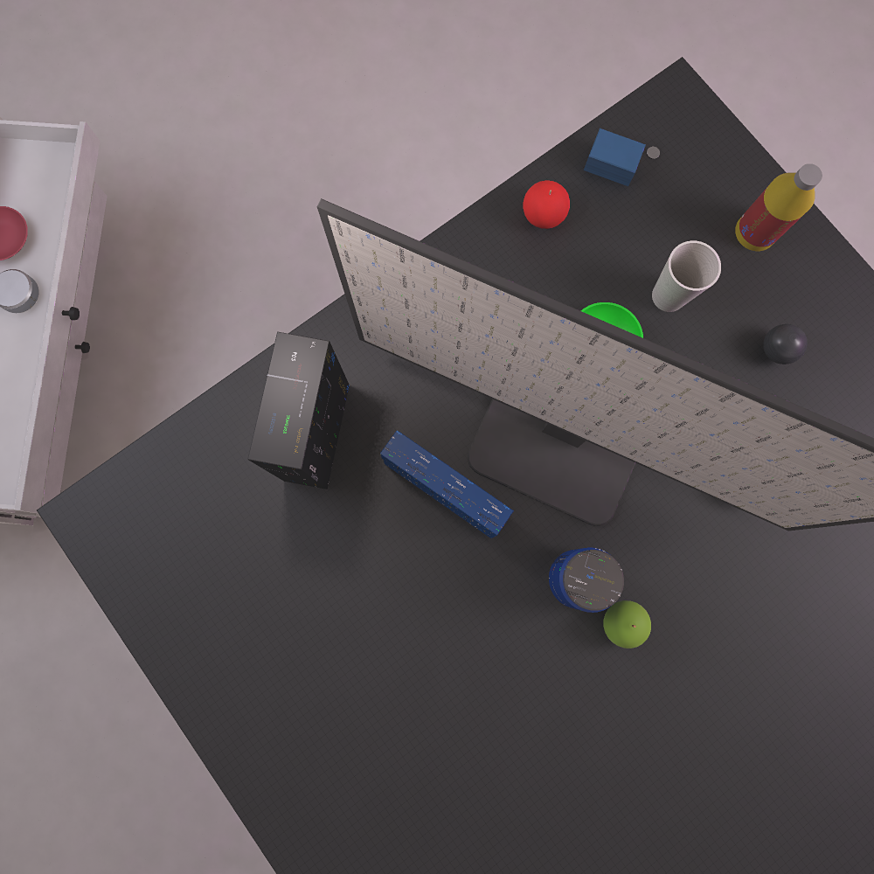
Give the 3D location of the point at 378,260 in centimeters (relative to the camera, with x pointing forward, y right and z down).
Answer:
(67.9, -5.2, -15.8)

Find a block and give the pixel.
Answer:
(614, 157)

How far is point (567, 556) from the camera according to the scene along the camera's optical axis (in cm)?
96.0

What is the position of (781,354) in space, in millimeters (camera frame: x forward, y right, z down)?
(1051, 479, -115)

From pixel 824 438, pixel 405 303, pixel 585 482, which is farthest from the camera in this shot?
pixel 585 482

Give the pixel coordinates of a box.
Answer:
(445, 485)

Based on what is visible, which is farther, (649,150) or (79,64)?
(79,64)

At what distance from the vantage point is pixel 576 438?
3.325 ft

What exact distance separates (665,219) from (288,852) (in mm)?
1026

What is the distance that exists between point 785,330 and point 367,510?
2.071 feet

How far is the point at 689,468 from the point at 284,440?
464mm

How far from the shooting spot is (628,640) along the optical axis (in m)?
0.976

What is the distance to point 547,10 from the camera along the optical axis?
209.9 cm

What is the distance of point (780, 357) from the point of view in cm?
105.7

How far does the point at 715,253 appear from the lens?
1.004m

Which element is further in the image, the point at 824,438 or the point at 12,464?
the point at 12,464

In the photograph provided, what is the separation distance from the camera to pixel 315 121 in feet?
6.684

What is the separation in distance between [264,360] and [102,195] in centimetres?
107.9

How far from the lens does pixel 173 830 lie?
1728 millimetres
